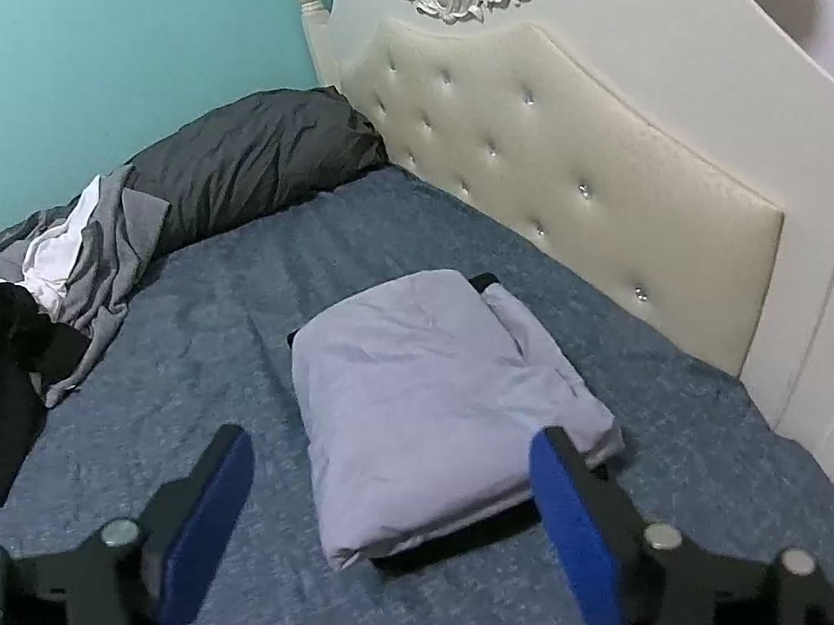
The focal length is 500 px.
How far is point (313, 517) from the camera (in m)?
0.490
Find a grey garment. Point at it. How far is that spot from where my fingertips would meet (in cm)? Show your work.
Where the fingertips would meet: at (394, 438), depth ≈ 12.9 cm
Grey garment: at (427, 385), depth ≈ 47.1 cm
Forward = object depth - fingertip depth = 47.1 - 12.9 = 34.2 cm
Right of the fingertips ≈ 3.4 cm
Down from the fingertips ≈ 4.4 cm
Total distance = √(forward² + right² + down²) = √(34.2² + 3.4² + 4.4²) = 34.6 cm
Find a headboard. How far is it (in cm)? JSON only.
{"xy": [549, 45], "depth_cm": 51.4}
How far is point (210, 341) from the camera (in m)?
0.782
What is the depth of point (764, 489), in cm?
34.1
